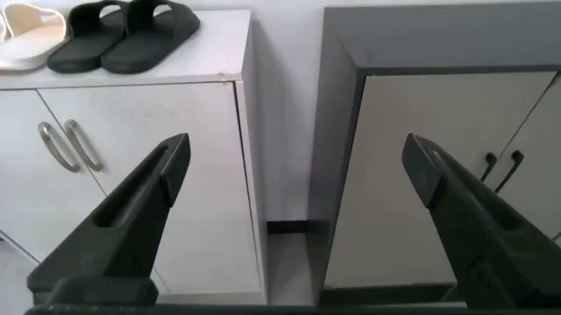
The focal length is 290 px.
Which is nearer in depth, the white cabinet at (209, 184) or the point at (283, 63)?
white cabinet at (209, 184)
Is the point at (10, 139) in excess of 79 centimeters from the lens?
nope
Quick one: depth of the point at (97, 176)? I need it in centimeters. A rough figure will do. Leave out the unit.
50
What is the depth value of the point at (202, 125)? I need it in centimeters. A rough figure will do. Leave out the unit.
45
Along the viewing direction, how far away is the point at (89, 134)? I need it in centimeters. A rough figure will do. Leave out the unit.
45
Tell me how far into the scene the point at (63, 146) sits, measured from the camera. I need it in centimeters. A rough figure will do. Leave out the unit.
46
